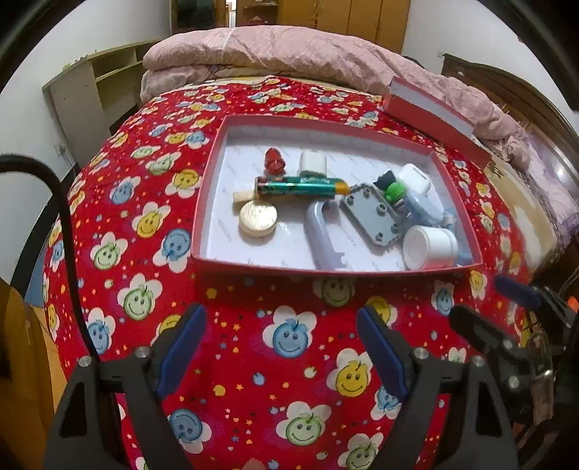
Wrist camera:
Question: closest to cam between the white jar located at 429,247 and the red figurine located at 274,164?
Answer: The white jar.

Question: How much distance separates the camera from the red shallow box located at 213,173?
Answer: 18.8 centimeters.

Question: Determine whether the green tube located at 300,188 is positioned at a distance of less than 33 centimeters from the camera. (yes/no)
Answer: Yes.

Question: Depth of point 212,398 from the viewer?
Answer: 12.5 centimeters.

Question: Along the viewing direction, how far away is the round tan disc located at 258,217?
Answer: 17.5 centimeters.

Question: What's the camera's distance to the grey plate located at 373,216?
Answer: 19.8 centimeters.

